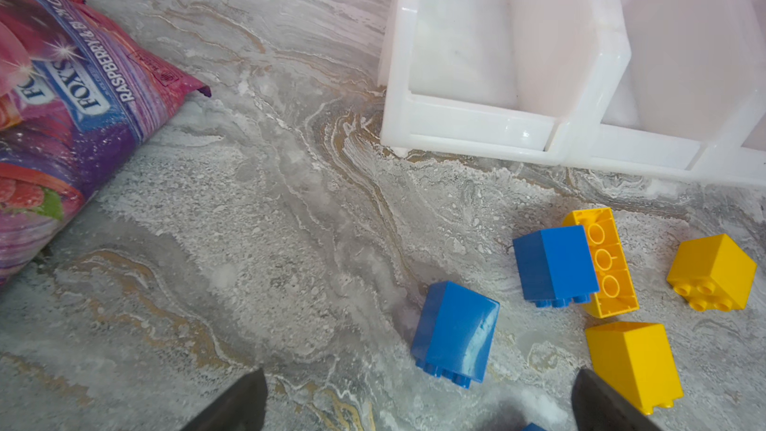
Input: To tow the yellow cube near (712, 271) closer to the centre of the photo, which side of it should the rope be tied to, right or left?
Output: left
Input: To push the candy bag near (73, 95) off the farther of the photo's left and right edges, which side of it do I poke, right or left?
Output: left
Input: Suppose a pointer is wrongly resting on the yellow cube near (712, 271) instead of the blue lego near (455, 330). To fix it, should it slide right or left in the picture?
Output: left
